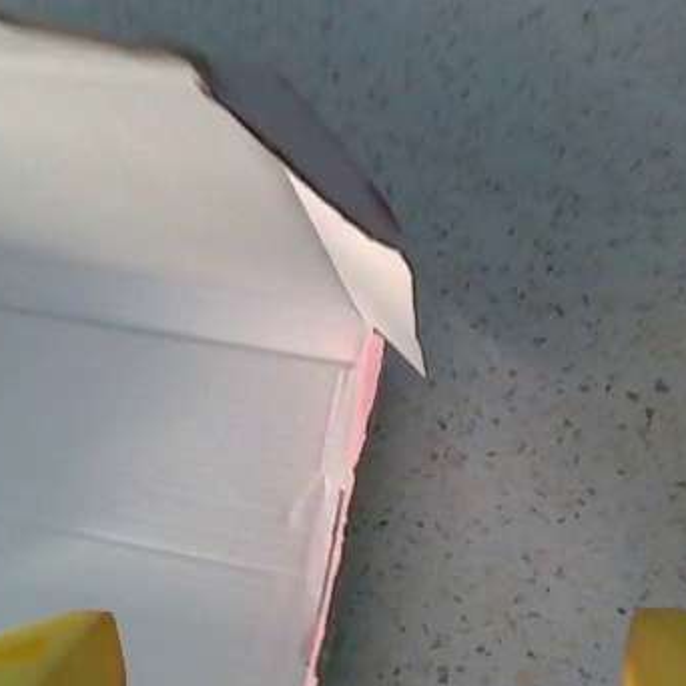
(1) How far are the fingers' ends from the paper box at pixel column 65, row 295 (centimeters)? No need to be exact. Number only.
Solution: 19
